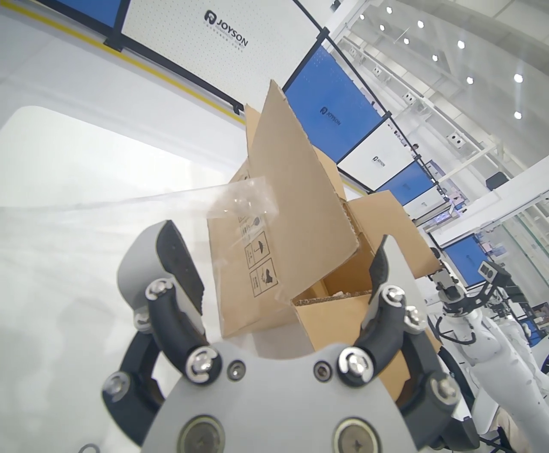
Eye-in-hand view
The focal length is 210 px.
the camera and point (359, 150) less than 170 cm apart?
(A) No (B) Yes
(A) No
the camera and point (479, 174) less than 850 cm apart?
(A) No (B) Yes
(B) Yes
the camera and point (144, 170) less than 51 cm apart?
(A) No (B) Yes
(B) Yes
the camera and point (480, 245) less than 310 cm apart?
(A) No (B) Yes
(A) No
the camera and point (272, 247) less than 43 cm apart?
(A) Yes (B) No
(A) Yes
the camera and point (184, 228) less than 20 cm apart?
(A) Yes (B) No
(B) No
